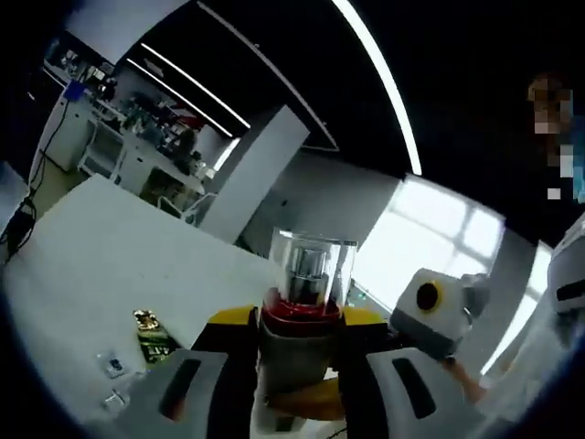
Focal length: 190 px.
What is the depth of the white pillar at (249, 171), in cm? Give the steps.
True span ~ 86.5 cm
Edges: (228, 157), (271, 186)
Span in the image = sqrt((271 - 228)**2 + (186 - 157)**2) = 52 px
Depth = focal length * true span / span in the image = 190 * 86.5 / 52 = 316.1 cm
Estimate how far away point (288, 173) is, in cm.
409.5
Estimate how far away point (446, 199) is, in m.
2.11
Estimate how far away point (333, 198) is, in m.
3.20
